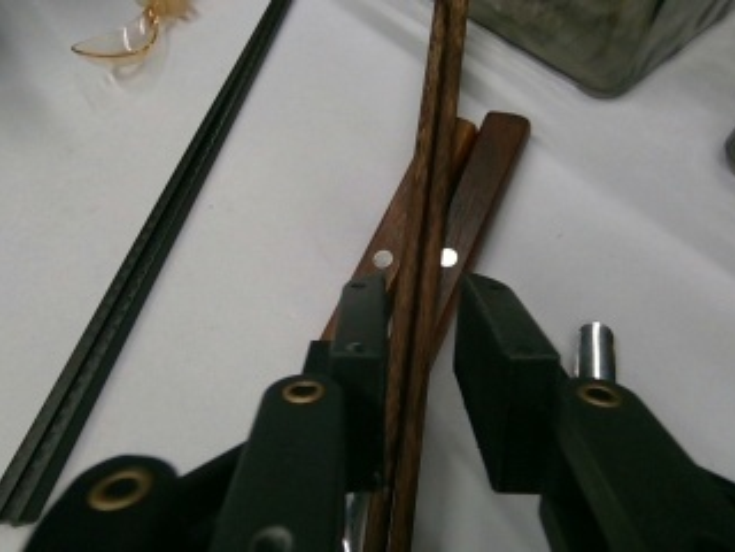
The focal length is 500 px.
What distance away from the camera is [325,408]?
0.065 m

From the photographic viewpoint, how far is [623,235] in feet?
0.494

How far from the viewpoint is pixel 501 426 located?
74 mm

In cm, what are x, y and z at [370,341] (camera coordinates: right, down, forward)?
(0.1, 1.0, 7.7)

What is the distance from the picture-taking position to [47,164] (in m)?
0.203

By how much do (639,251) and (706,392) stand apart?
0.141ft

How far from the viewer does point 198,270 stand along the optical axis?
0.550ft

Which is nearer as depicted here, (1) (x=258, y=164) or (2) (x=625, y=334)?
(2) (x=625, y=334)

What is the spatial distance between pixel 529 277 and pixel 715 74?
108 millimetres

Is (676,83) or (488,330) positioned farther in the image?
(676,83)

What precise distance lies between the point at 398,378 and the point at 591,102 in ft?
0.421

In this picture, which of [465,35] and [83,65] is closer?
[465,35]

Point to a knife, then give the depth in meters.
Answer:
(483, 187), 0.154 meters

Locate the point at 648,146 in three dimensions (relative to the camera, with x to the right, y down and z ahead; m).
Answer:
(0.094, -0.043, 0.165)

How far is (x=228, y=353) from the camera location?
151 mm

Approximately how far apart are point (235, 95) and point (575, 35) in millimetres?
129

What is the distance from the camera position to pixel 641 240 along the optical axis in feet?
0.489

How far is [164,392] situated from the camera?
148 mm
